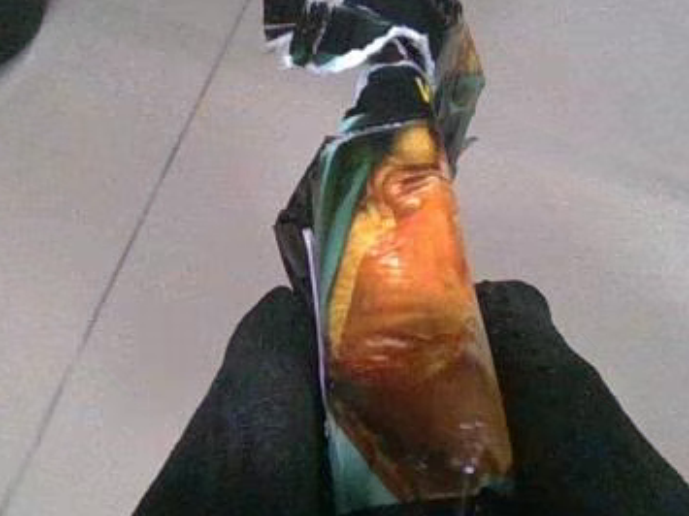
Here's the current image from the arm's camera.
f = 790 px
the crumpled wrapper at column 396, row 253 distance from viewpoint:
7 cm
pixel column 393, row 41 distance from viewpoint:
9 cm
pixel column 282, row 406 distance from viewpoint:
7 cm
pixel column 365, row 396 distance from viewpoint:
7 cm
